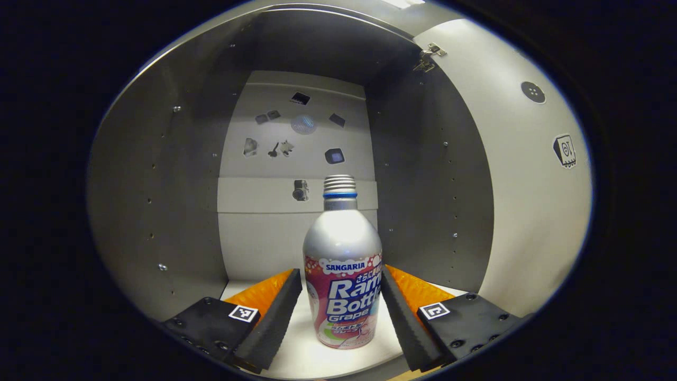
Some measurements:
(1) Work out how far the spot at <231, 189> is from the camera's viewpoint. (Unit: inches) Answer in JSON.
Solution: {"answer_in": 11.4}
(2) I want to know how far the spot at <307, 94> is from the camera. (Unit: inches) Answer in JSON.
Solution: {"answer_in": 15.2}
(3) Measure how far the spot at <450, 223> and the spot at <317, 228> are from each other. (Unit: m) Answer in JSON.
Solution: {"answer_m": 0.213}
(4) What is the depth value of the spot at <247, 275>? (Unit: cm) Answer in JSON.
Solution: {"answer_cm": 27.9}
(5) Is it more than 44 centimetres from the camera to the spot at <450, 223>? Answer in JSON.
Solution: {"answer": false}
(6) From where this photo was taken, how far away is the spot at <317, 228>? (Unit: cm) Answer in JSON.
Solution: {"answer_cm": 12.3}
